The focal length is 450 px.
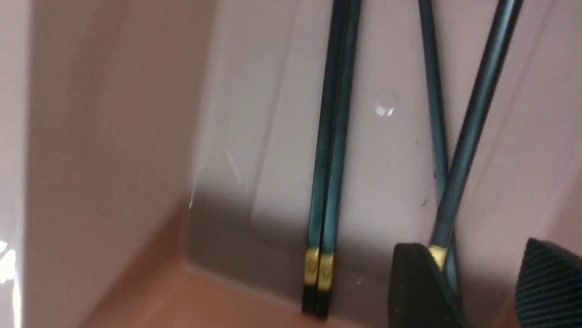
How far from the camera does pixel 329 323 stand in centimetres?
22.6

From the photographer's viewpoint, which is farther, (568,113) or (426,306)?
(568,113)

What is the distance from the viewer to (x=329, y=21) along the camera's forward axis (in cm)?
19.5

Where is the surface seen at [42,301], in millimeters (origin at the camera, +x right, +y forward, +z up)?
(-90, 164, -50)

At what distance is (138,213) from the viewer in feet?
0.655

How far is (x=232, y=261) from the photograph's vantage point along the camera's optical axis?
0.234m

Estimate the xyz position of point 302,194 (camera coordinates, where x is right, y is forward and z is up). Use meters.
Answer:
(0.006, 0.217, -0.015)

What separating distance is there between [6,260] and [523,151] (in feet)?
0.659

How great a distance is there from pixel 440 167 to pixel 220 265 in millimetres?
122

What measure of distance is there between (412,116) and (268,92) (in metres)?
0.067

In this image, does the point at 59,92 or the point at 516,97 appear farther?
the point at 516,97

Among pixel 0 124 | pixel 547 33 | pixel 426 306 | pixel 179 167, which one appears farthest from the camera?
pixel 179 167

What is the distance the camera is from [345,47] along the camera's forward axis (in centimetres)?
19.2

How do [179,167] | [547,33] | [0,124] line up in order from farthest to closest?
1. [179,167]
2. [547,33]
3. [0,124]

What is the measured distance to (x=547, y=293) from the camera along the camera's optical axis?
9.9cm

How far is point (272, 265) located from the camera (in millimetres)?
229

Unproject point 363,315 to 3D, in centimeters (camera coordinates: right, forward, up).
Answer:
(3.7, 22.3, -7.6)

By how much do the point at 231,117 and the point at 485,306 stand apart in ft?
0.490

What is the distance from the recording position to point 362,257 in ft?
0.712

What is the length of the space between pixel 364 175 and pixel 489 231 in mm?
61

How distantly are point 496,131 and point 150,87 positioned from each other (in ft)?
0.476

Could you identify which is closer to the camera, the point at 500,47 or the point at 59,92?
the point at 59,92

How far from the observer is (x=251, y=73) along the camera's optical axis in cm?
20.9
